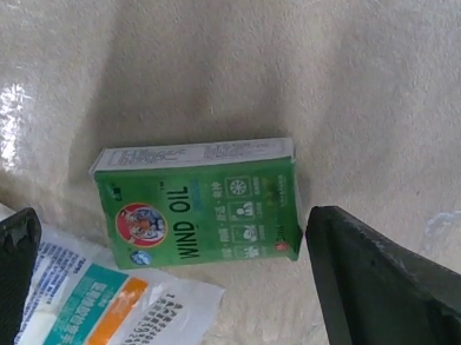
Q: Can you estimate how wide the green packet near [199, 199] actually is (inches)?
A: 1.4 in
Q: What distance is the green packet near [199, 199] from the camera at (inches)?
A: 5.5 in
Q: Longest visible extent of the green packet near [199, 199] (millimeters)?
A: 54 mm
